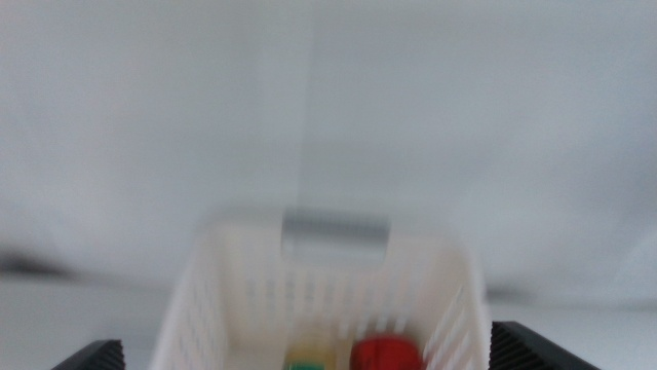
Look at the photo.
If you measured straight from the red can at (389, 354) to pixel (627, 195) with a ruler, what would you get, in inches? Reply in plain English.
The straight-line distance between the red can at (389, 354) and pixel (627, 195) is 8.4 inches.
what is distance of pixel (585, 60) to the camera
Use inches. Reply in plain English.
The camera sees pixel (585, 60) at a depth of 9.6 inches.
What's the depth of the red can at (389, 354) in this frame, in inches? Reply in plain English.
The z-distance from the camera to the red can at (389, 354) is 14.9 inches.
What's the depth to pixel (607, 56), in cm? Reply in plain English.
Pixel (607, 56) has a depth from the camera of 24.2 centimeters.
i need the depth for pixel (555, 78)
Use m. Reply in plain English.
Along the camera's viewing axis, pixel (555, 78) is 0.253 meters out.
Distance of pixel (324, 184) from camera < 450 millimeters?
yes
